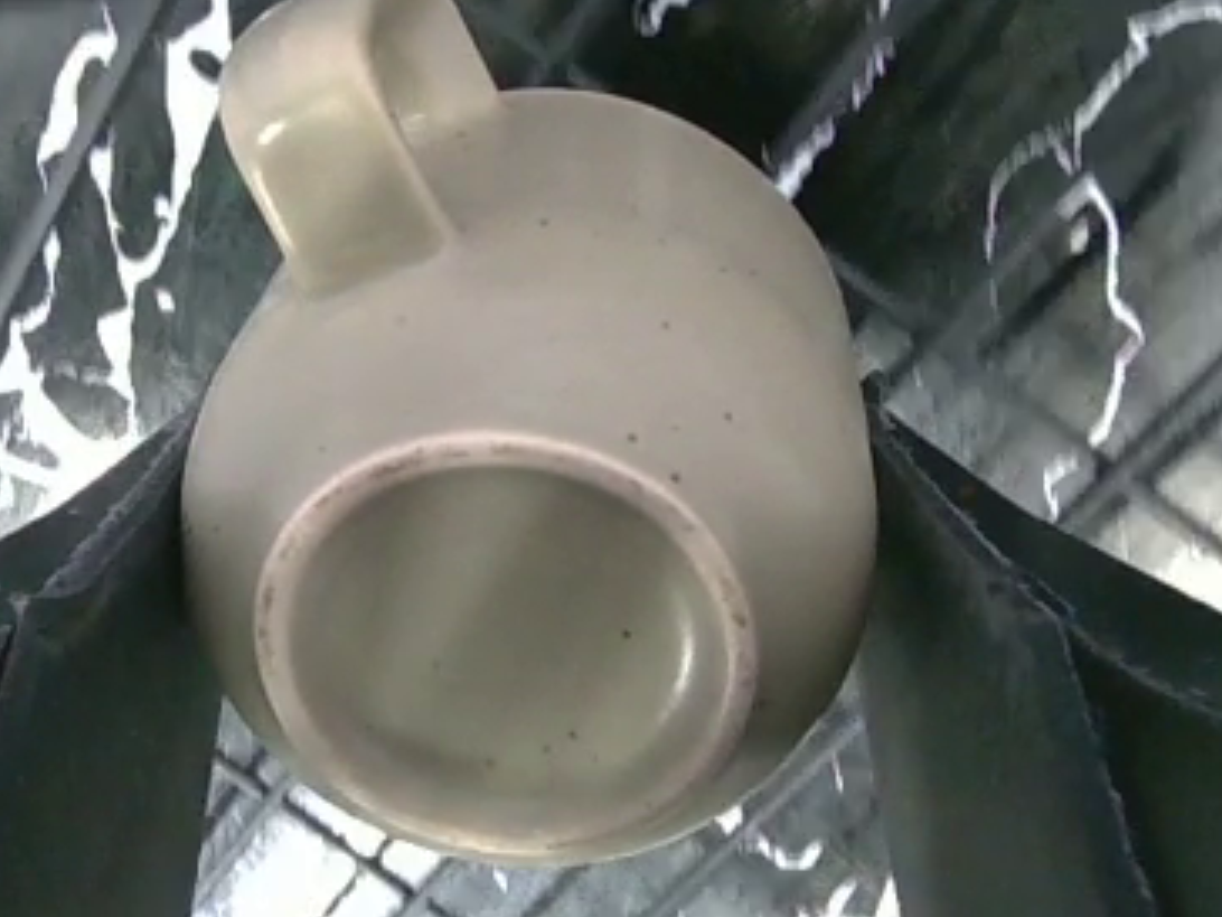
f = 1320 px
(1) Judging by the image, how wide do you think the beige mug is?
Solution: about 2.3 in
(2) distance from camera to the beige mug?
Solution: about 3.8 in
